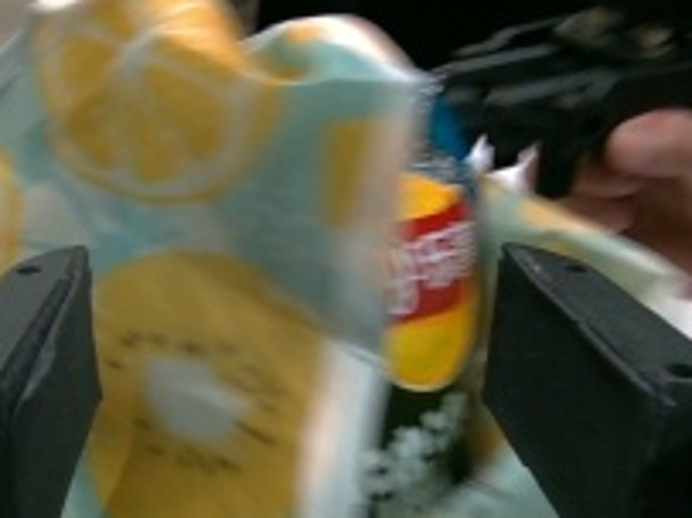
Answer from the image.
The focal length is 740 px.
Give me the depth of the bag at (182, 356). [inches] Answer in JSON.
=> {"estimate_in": 5.5}
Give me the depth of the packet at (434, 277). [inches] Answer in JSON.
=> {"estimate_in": 6.9}
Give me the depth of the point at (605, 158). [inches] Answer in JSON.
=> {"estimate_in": 11.4}
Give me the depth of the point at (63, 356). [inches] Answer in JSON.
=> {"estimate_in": 3.2}
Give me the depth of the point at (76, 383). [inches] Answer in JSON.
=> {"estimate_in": 3.4}
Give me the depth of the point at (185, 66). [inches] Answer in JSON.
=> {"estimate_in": 4.9}
